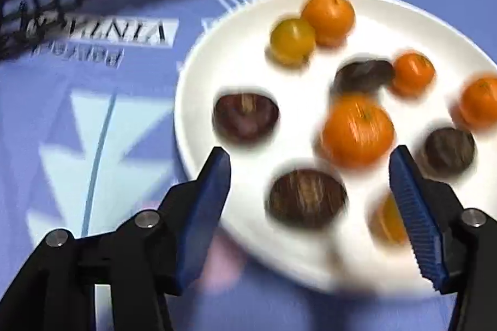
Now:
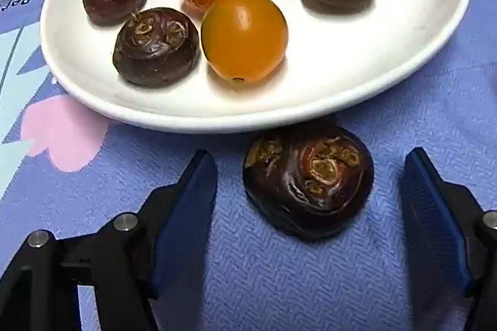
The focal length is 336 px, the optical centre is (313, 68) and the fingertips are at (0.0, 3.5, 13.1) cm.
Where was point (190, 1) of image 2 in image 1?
[333, 158]
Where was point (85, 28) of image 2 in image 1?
[211, 139]
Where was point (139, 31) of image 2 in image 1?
[306, 198]
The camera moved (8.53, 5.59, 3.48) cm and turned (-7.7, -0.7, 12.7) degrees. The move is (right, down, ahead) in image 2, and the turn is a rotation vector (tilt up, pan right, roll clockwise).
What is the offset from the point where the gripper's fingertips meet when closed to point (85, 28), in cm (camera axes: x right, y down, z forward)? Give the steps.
Match in image 1: (211, 139)
Lens distortion: too large to triangulate
Depth ≈ 16.2 cm
Right of the camera ≈ -13.3 cm
Down from the camera ≈ -2.3 cm
Offset = (right, down, depth) - fingertips = (-13.3, -2.3, 16.2) - (0.0, 3.5, 13.1) = (-13.3, -5.8, 3.1) cm
Between the fingers? no
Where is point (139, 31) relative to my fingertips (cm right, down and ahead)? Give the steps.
Match in image 1: (306, 198)
Lens distortion: too large to triangulate
Depth ≈ 13.4 cm
Right of the camera ≈ -7.7 cm
Down from the camera ≈ -1.6 cm
Offset = (right, down, depth) - fingertips = (-7.7, -1.6, 13.4) - (0.0, 3.5, 13.1) = (-7.7, -5.1, 0.3) cm
Between the fingers? no
